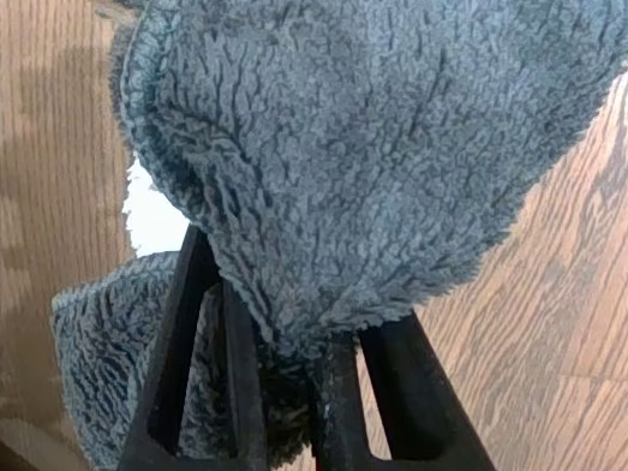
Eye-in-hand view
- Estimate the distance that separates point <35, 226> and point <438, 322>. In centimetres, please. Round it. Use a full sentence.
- The direct distance between point <35, 226> and point <438, 322> works out to 27 centimetres.
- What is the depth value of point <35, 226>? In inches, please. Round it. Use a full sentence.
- The distance between the lens and point <35, 226> is 18 inches.
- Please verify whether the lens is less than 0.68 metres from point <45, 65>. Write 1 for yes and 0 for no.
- 1
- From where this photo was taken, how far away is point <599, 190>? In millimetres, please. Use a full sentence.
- The range from the camera to point <599, 190> is 493 millimetres.
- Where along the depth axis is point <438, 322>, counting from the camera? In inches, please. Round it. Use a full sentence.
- From the viewpoint of this photo, point <438, 322> is 20 inches away.
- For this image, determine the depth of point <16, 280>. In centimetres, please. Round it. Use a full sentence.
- The camera is separated from point <16, 280> by 48 centimetres.
